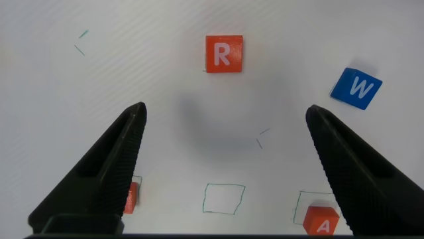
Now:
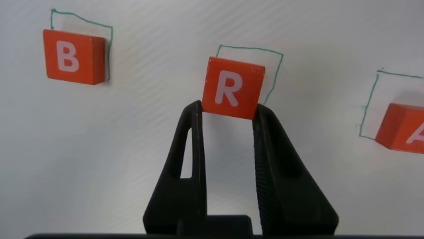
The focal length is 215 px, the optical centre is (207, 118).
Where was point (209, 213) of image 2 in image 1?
out of view
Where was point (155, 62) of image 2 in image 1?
[168, 193]
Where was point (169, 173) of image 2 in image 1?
on the gripper
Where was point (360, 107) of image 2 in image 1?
[292, 209]
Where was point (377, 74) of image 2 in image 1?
[300, 192]
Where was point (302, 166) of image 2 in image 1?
on the gripper
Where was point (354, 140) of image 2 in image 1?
[290, 226]
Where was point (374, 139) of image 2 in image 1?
[302, 224]
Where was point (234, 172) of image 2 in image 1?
out of view
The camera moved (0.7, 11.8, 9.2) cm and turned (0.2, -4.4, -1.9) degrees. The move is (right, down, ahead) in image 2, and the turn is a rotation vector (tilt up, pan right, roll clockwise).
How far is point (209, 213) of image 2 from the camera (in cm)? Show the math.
Match in image 1: out of view, so can't triangulate
Depth ≈ 18.0 cm
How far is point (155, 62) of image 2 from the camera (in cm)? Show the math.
Match in image 1: (168, 193)
Lens distortion: small
With the camera's turn undone = (168, 193) rotated by (-0.2, 4.4, 1.9) degrees = (182, 192)
Disparity in y = 192 - 62 = 130 px
Pixels from centre = 192 - 118 = 74 px
Depth = (focal length · move down - pixels from centre · move ahead) / disparity = (215 · 11.8 - 74 · 9.2) / 130 = (2537 - 680.8) / 130 = 1856.2 / 130 = 14.3 cm
